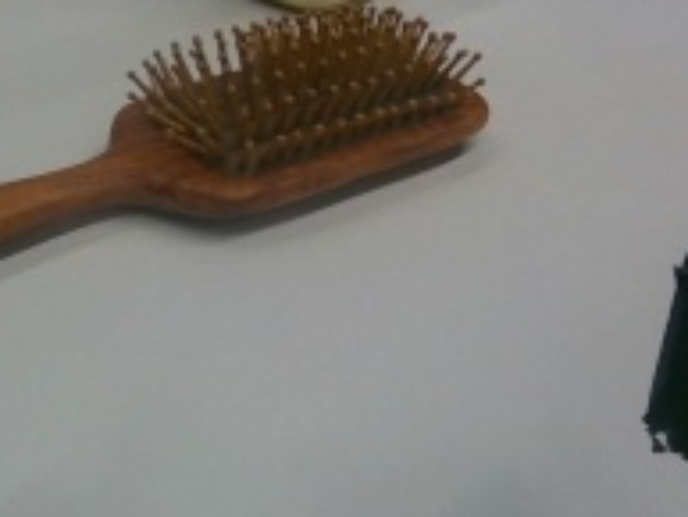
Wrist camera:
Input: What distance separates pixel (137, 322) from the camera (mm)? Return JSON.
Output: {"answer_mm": 208}
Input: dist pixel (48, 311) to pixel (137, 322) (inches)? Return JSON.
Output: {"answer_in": 1.0}
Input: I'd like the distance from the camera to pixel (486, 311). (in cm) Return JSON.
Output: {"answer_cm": 22.5}
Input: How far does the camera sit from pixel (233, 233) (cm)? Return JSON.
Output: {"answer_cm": 24.5}
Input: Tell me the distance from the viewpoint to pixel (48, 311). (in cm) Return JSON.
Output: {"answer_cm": 20.8}
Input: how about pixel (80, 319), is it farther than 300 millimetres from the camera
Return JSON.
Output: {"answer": false}
